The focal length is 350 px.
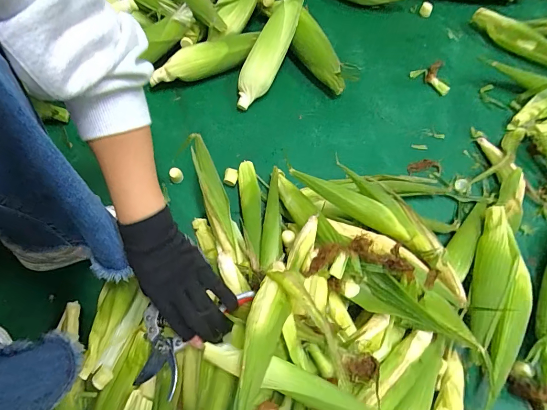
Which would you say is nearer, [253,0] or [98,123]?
[98,123]

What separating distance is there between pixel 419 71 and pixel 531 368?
54.8 centimetres

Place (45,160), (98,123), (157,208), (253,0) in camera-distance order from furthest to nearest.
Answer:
(253,0) > (157,208) > (98,123) > (45,160)

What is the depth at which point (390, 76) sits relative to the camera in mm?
732

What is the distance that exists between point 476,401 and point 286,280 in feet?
1.039

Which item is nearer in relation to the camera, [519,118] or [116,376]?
[116,376]

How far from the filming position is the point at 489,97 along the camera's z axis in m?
0.736

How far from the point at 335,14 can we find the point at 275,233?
0.617m

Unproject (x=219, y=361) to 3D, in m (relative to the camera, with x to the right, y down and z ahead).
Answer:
(-0.058, 0.166, 0.363)

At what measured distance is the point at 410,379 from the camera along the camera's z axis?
1.473 feet

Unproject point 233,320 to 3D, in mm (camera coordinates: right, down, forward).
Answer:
(-50, 142, 423)

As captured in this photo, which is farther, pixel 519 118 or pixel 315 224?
pixel 519 118

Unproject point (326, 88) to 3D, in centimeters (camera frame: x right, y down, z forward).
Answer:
(10.2, -23.3, 70.2)

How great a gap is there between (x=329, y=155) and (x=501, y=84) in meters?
0.395

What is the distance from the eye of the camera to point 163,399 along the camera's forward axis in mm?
408

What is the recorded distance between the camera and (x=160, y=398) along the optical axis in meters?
0.408

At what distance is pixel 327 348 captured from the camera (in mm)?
380

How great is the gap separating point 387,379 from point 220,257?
0.814 feet

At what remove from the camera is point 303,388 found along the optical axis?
0.341 meters

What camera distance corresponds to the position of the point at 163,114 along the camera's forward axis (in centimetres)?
65.2

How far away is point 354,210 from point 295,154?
0.593 ft

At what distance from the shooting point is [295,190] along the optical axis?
1.813 ft

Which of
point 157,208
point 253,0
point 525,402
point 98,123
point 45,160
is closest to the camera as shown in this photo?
point 45,160
